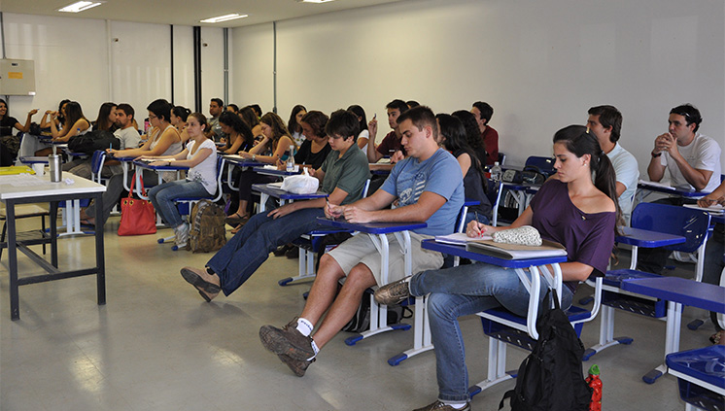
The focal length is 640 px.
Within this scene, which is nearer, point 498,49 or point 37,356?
point 37,356

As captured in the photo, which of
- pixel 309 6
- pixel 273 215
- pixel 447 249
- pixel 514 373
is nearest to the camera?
pixel 447 249

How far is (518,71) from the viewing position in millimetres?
7254

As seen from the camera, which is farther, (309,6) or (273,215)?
(309,6)

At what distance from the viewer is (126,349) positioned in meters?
3.36

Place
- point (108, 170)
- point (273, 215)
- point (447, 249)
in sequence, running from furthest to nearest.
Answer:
point (108, 170) > point (273, 215) > point (447, 249)

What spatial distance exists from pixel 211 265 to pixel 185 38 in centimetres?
946

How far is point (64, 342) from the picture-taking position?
11.3 feet

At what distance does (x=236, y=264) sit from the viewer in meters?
3.93

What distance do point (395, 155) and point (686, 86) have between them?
2.72 m

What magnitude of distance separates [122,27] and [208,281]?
30.4ft

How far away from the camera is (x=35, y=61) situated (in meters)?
11.0

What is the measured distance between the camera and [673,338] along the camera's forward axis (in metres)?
2.75

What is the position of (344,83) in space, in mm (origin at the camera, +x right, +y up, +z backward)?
(-278, 1895, -9914)

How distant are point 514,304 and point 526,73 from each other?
5.20m

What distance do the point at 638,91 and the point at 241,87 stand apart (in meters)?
8.26

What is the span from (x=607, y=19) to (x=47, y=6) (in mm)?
8226

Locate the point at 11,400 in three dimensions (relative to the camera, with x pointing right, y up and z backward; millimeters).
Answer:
(-1511, -840, -2756)

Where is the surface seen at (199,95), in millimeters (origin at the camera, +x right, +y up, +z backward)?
(-3194, 2155, -12570)

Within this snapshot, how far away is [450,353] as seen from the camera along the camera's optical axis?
254cm

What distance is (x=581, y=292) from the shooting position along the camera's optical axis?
4.57 meters

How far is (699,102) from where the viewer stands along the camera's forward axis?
18.8 feet

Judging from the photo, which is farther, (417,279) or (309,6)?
(309,6)
